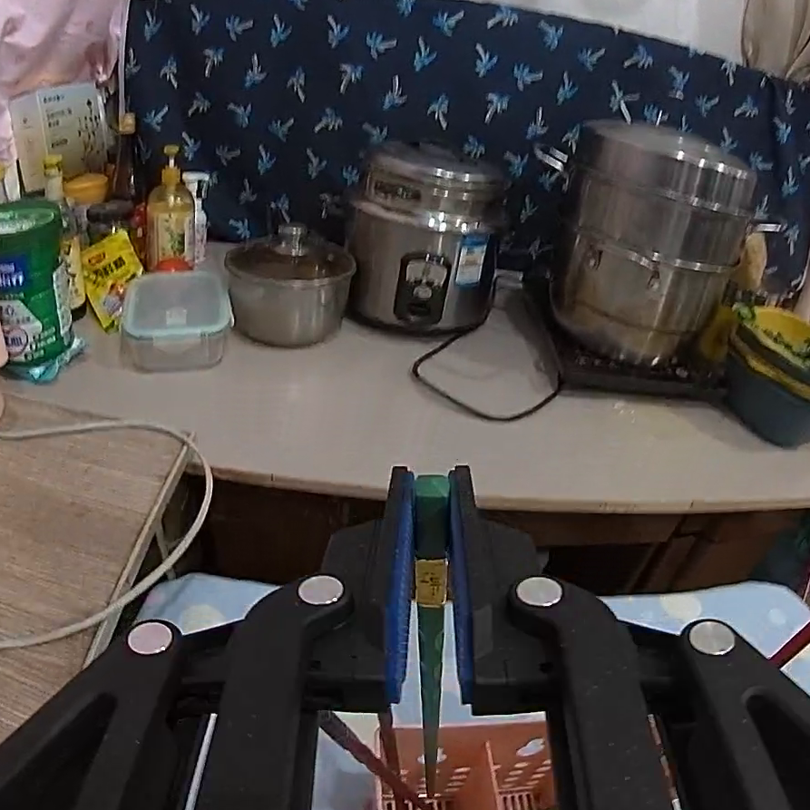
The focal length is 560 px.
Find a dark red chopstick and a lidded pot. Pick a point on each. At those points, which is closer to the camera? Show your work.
Dark red chopstick: at (393, 755), depth ≈ 22.6 cm
Lidded pot: at (288, 283), depth ≈ 71.9 cm
Comparison: 22.6 < 71.9
Closer to the camera: dark red chopstick
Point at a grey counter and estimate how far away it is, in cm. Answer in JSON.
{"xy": [393, 419], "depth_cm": 65.8}
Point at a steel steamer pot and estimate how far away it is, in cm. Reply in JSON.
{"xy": [656, 238], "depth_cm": 67.9}
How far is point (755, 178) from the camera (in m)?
0.673
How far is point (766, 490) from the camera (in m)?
0.617
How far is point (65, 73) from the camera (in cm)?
74.2
